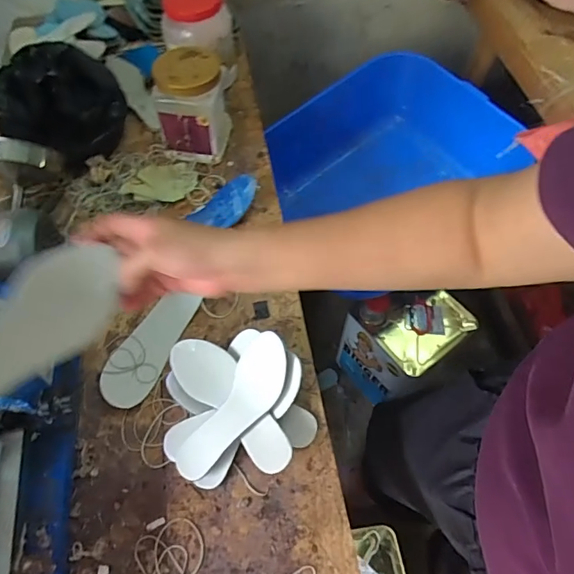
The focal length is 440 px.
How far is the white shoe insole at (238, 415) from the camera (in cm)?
59.5
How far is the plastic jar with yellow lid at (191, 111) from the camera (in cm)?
84.6
